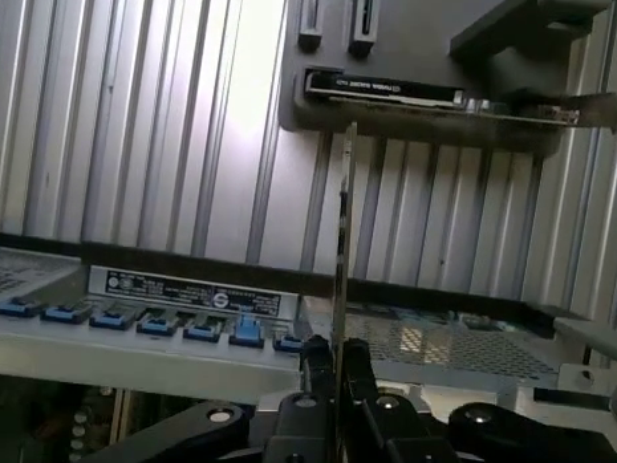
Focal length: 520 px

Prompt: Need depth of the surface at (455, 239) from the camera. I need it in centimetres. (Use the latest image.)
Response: About 38.7 cm.

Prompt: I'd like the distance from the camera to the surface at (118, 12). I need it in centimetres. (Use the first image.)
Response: About 34.7 cm.

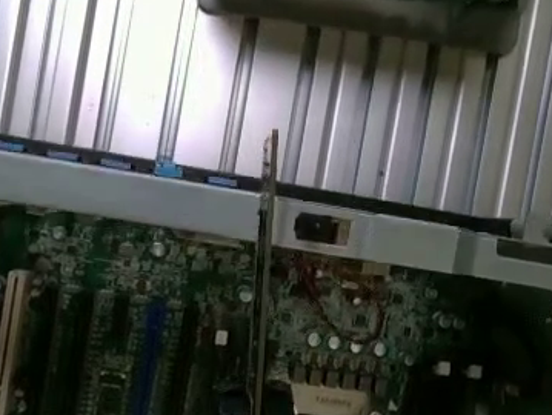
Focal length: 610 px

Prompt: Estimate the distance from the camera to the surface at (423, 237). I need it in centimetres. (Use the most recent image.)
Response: About 22.5 cm.

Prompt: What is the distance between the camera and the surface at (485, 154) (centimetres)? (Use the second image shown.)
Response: About 41.0 cm.

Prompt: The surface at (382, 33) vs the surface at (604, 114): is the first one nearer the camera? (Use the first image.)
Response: Nope.

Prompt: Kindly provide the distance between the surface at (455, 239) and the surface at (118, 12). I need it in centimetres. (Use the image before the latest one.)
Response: About 28.7 cm.

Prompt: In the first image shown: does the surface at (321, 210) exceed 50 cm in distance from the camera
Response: Nope.

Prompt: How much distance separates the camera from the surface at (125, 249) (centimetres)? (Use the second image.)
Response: About 34.8 cm.

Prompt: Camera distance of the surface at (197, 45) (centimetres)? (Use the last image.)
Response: About 37.4 cm.

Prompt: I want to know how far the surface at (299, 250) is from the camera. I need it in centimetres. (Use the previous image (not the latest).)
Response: About 37.7 cm.

